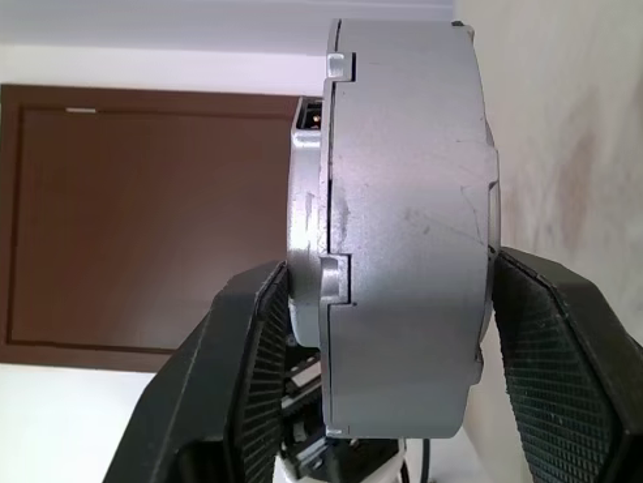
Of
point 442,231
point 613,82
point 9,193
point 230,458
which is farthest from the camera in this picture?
point 9,193

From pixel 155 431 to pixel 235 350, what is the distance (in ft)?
0.045

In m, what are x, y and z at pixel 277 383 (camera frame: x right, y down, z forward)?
(-0.007, 0.022, 0.082)

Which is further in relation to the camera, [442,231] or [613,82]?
[613,82]

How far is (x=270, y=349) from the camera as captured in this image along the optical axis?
0.259 ft

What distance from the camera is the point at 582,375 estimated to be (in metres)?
0.065

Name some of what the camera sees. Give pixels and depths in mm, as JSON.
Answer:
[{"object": "housing", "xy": [406, 227], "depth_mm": 88}]

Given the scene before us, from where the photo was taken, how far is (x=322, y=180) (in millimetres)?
91

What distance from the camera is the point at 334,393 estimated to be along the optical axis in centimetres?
10.1

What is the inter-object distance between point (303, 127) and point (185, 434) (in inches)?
2.59

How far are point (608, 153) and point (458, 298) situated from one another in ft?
0.567

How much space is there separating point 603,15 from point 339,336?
0.220 m

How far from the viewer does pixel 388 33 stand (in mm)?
109

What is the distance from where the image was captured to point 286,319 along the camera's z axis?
92 millimetres

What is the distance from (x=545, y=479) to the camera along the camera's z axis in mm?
76

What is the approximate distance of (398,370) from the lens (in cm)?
9.6

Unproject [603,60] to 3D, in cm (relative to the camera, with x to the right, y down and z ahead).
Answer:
(12.8, -8.2, 22.5)

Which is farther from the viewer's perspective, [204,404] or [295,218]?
[295,218]
